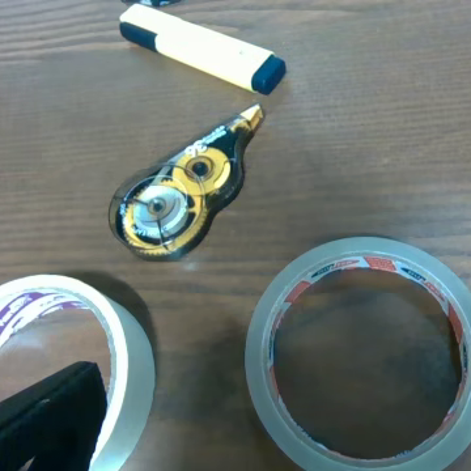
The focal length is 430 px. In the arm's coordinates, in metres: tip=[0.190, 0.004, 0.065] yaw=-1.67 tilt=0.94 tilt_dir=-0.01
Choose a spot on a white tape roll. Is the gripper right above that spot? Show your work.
White tape roll: pixel (359, 253)
Going straight down, the gripper lands at: (317, 416)
Offset right in the image ≈ 0.020 m
Offset up in the image ≈ 0.063 m
Image right, in the arm's axes = (cos(yaw), sin(yaw)) = (cos(-1.67), sin(-1.67)) = (-0.099, -0.995)
Image up, in the arm's axes = (-sin(yaw), cos(yaw)) = (0.995, -0.099)
Move = offset right · image right + offset up · image up = 0.020 · (-0.099, -0.995) + 0.063 · (0.995, -0.099) = (0.061, -0.026) m
New position = tip + move = (0.190, 0.004) + (0.061, -0.026) = (0.251, -0.022) m
Distance to move = √(0.061² + (-0.026)²) = 0.066 m
Lined up (within 0.02 m)? 0.066 ≥ 0.02, so no
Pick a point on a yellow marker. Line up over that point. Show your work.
Yellow marker: pixel (228, 58)
Going straight down, the gripper lands at: (317, 416)
Offset right in the image ≈ -0.047 m
Offset up in the image ≈ 0.188 m
Image right, in the arm's axes = (cos(yaw), sin(yaw)) = (cos(-1.67), sin(-1.67)) = (-0.099, -0.995)
Image up, in the arm's axes = (-sin(yaw), cos(yaw)) = (0.995, -0.099)
Move = offset right · image right + offset up · image up = -0.047 · (-0.099, -0.995) + 0.188 · (0.995, -0.099) = (0.192, 0.028) m
New position = tip + move = (0.190, 0.004) + (0.192, 0.028) = (0.382, 0.032) m
Distance to move = √(0.192² + 0.028²) = 0.194 m
Lined up to begin with (within 0.02 m)? 0.194 ≥ 0.02, so no
